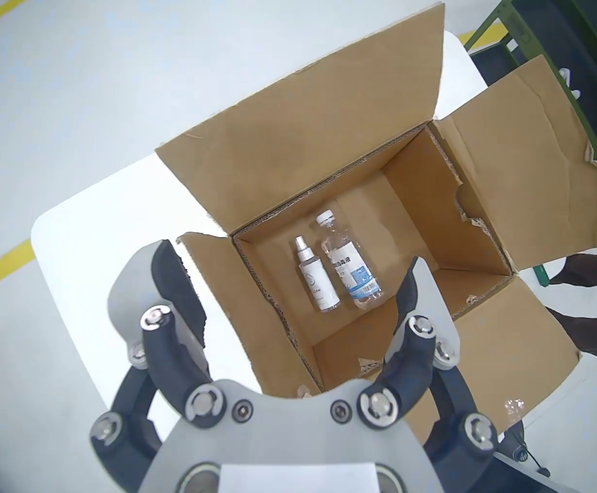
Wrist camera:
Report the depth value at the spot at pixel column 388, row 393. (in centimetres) 5.9
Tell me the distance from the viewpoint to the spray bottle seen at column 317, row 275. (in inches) 16.0
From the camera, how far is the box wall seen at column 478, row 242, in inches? 12.6
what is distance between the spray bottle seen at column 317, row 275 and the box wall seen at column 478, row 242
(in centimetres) 24.3
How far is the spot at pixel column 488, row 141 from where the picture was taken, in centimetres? 26.8
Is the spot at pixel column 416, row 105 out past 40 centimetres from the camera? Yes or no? no
